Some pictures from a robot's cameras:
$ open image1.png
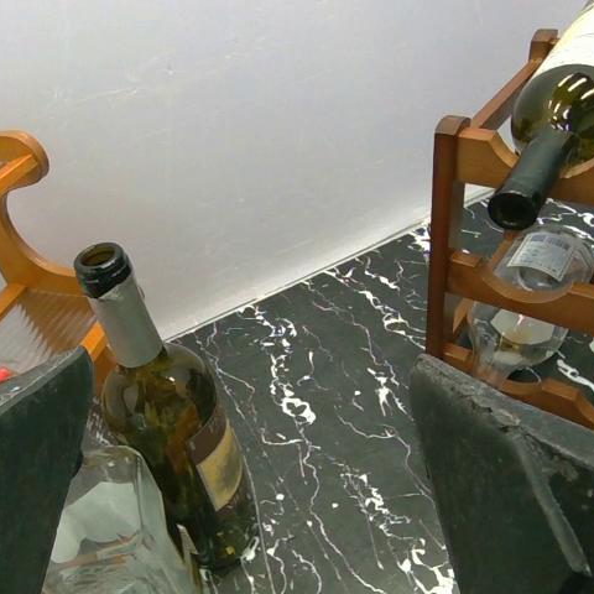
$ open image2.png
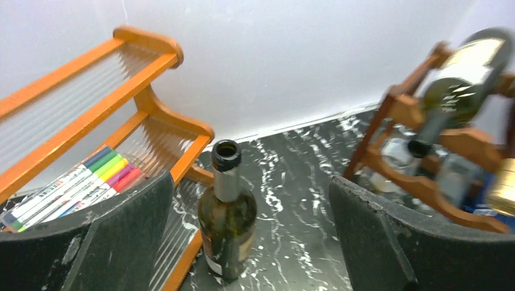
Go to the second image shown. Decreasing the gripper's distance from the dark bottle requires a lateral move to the right.
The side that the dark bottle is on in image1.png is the left.
